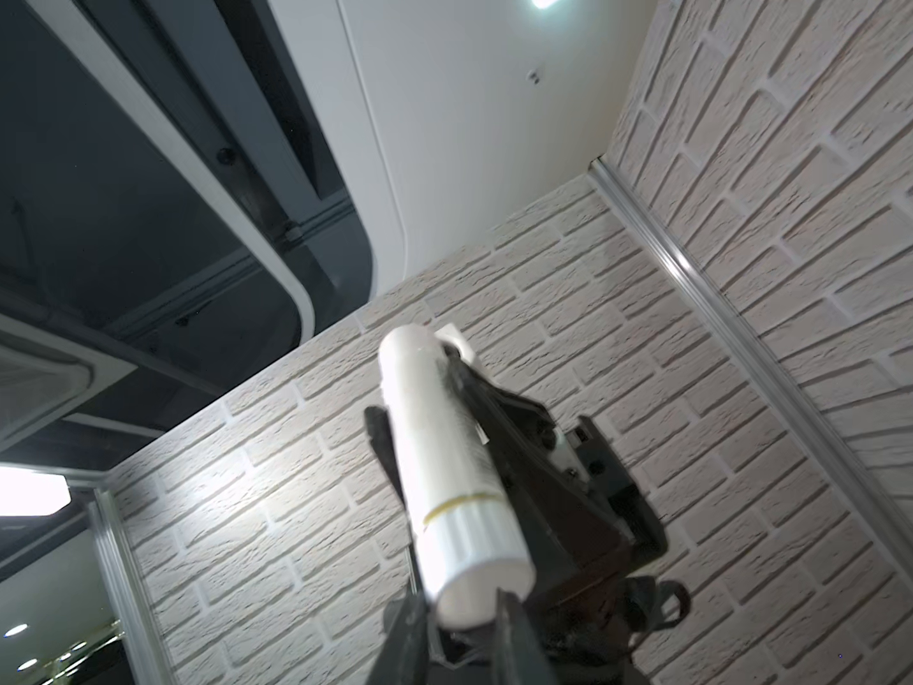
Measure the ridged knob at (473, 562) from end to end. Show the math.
Actual size ≈ 2.2 cm
Endpoints: (423, 580), (525, 545)
Apparent size = √((525 − 423)² + (580 − 545)²) = 108 px
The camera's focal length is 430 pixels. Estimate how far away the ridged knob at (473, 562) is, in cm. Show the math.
Depth = focal length × actual size / apparent size = 430 × 2.2 / 108 = 8.8 cm
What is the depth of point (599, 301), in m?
0.803
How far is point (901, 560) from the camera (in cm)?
65.1
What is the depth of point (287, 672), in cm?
65.7
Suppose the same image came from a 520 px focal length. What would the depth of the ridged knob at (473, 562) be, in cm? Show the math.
Depth = focal length × actual size / apparent size = 520 × 2.2 / 108 = 10.6 cm
